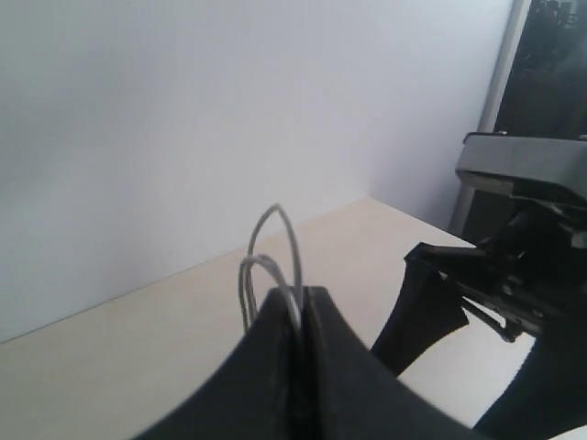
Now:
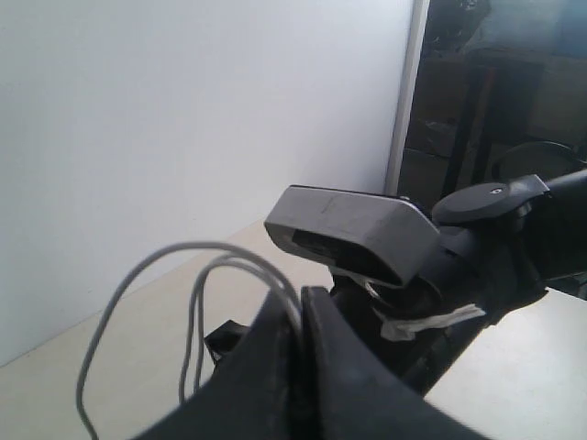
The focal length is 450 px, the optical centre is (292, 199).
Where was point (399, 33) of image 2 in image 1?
[491, 43]
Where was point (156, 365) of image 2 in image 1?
[222, 329]
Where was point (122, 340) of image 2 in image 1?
[194, 302]
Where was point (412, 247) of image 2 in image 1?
moved
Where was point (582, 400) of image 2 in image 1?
out of view
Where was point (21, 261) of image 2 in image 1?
[118, 216]
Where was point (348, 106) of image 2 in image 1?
[429, 112]
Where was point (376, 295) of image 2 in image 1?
moved
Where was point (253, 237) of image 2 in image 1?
[320, 229]
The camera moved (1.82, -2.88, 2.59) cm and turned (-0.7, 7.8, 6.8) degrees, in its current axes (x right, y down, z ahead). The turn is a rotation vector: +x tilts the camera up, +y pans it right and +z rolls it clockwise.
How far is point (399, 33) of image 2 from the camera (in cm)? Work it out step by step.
Match in image 1: (491, 43)
Lens distortion: small
Corrected for the turn = (491, 43) rotated by (0.7, -7.8, -6.8) degrees = (403, 26)
Disparity in y = 26 - 33 = -7 px, too small to triangulate
Depth by eye ≈ 132.5 cm
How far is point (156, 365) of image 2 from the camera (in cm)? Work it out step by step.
Match in image 1: (222, 329)
Lens distortion: small
Corrected for the turn = (222, 329) rotated by (0.7, -7.8, -6.8) degrees = (174, 338)
Disparity in y = 338 - 365 = -27 px
Pixels from centre = 338 - 199 = 139 px
Depth = (focal length × move down - pixels from centre × move ahead) / disparity = (450 × (-2.88) - 139 × 2.59) / (-27) = (-1296 - 360.01) / (-27) = -1656.01 / (-27) = 61.3 cm
